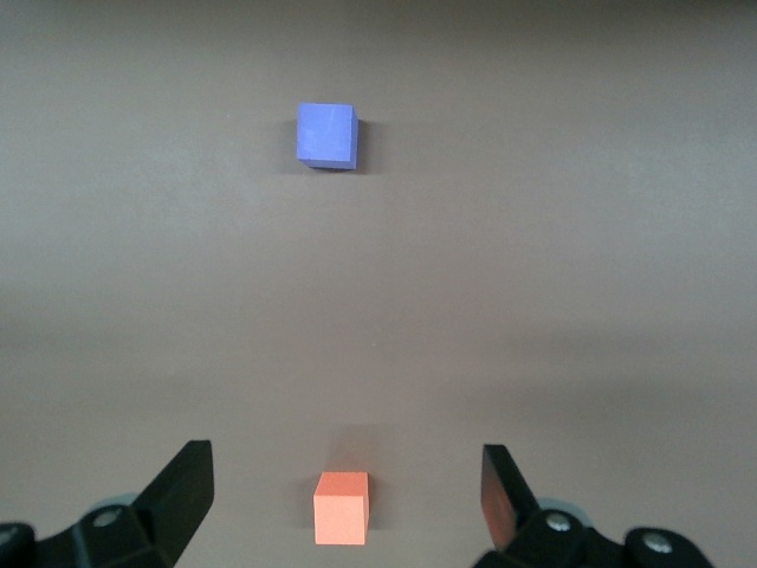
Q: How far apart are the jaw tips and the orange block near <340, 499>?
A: About 0.434 m
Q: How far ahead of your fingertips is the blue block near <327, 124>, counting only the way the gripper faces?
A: About 0.354 m
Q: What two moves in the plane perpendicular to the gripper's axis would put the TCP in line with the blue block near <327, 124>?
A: 0.045 m to the left and 0.194 m up
